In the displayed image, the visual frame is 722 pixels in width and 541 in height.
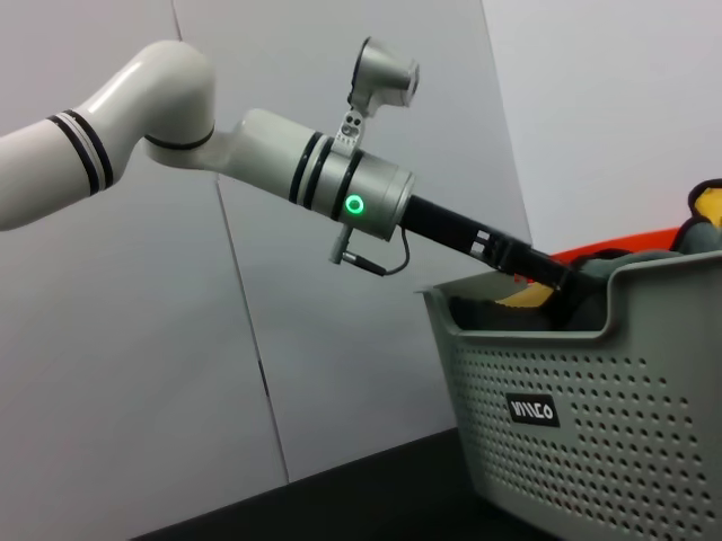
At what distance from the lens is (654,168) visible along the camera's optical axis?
0.699 metres

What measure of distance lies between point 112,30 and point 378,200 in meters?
0.426

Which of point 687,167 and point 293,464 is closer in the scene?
point 687,167

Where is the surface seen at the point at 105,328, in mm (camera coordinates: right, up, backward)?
(-284, -61, -743)

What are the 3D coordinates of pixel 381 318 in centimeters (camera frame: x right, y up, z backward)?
(1.7, -5.8, -86.1)

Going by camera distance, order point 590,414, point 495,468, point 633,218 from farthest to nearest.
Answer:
point 633,218 > point 495,468 > point 590,414

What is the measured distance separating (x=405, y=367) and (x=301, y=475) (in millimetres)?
182

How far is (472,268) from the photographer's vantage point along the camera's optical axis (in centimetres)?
91.2

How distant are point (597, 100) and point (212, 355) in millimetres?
516

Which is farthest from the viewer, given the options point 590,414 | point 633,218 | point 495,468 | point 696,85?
point 633,218

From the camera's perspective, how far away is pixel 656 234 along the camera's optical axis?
0.683m

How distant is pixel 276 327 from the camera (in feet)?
2.666

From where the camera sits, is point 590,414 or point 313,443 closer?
point 590,414

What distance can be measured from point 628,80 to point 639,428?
43.9 cm

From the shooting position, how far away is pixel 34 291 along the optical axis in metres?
0.716

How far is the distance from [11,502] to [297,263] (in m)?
0.391

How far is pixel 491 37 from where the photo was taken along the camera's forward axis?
913 millimetres

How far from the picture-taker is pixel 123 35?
2.447ft

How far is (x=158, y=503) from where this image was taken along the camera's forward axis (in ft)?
2.486

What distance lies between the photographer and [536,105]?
33.82 inches

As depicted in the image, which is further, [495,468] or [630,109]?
[630,109]

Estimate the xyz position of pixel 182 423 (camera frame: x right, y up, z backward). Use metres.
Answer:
(-0.209, -0.169, -0.770)

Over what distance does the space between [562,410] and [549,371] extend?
0.026 meters
